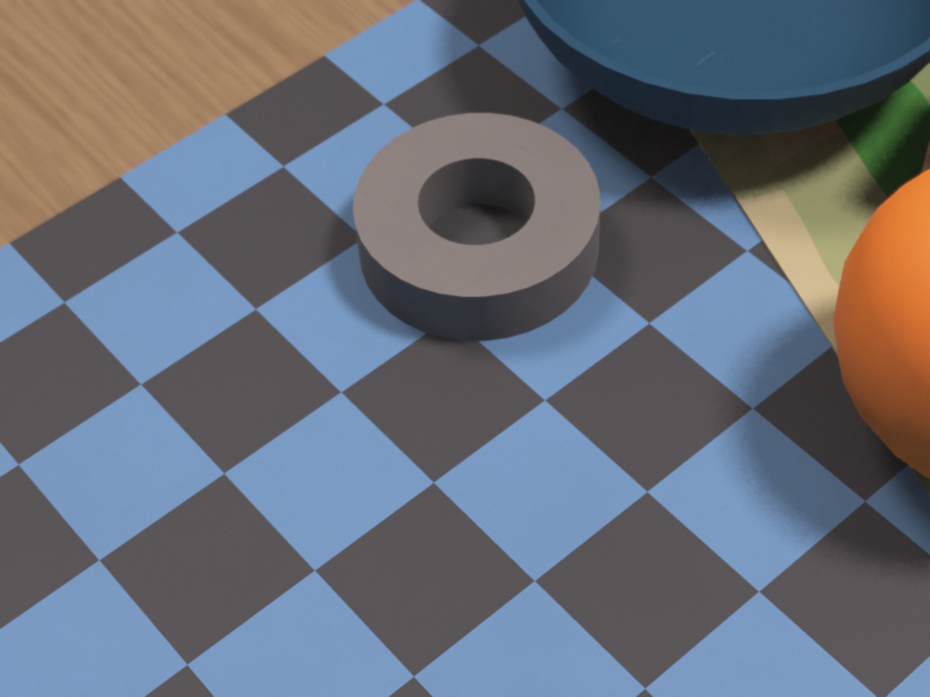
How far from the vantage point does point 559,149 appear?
465mm

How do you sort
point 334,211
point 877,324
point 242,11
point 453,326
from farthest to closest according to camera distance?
point 242,11, point 334,211, point 453,326, point 877,324

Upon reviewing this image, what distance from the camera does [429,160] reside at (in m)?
0.465

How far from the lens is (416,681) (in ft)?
1.279

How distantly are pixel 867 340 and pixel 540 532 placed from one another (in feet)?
0.303

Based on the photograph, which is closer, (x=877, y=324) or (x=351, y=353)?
(x=877, y=324)

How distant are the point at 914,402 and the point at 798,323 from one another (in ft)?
0.257

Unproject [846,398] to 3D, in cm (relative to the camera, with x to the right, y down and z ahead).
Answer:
(9.9, 1.3, 43.4)

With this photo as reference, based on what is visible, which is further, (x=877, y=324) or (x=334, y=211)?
(x=334, y=211)

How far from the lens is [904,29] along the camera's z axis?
19.52 inches

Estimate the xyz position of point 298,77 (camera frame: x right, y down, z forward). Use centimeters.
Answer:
(-5.1, -8.3, 51.4)

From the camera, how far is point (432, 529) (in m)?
0.415

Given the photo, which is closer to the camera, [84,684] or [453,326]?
[84,684]

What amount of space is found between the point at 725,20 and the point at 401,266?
145 millimetres

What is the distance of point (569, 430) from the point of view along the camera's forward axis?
43.1 cm

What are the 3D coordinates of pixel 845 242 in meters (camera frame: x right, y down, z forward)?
(0.105, -0.029, 0.464)

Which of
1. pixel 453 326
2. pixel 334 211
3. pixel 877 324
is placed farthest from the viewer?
pixel 334 211

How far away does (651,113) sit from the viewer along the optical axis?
0.462 meters

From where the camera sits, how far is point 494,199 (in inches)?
18.78

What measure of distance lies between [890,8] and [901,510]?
0.563 ft

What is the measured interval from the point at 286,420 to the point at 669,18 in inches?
7.15

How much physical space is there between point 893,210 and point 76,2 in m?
1.668

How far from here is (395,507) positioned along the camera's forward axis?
0.419m
